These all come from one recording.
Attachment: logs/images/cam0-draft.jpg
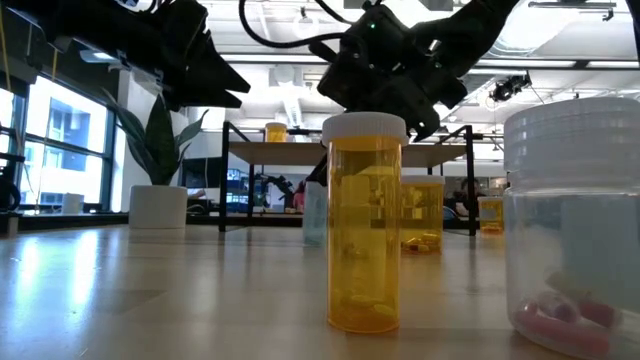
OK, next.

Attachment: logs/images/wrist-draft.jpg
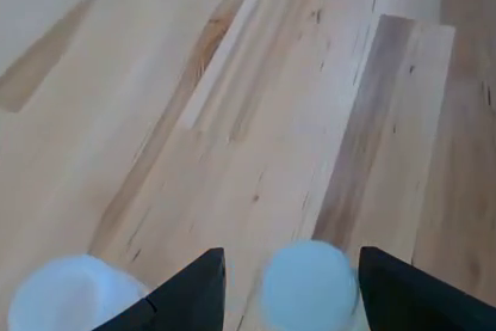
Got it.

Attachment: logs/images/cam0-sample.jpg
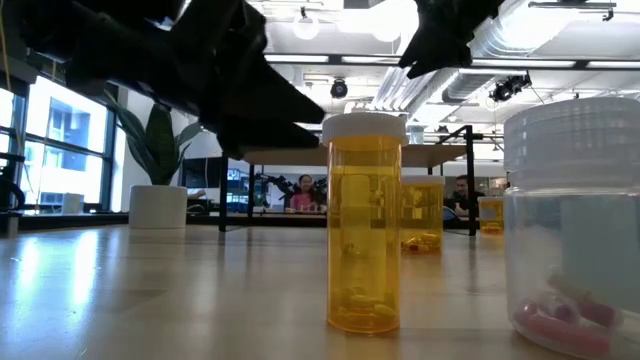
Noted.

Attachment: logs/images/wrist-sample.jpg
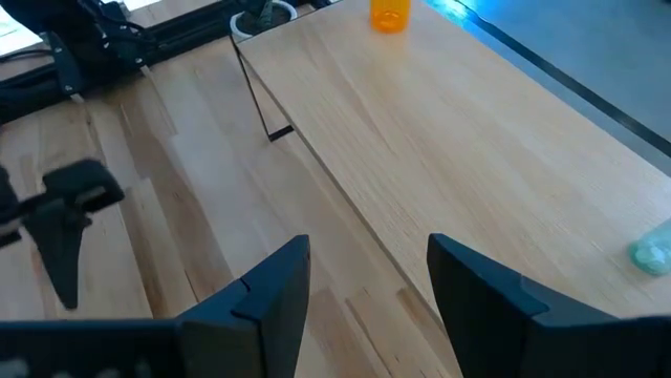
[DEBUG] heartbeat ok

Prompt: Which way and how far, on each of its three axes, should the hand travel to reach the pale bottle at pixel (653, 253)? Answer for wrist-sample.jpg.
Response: 171 millimetres right; 48 millimetres down; 75 millimetres forward

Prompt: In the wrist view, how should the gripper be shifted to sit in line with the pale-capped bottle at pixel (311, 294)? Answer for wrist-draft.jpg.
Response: 4 millimetres right; 6 millimetres down

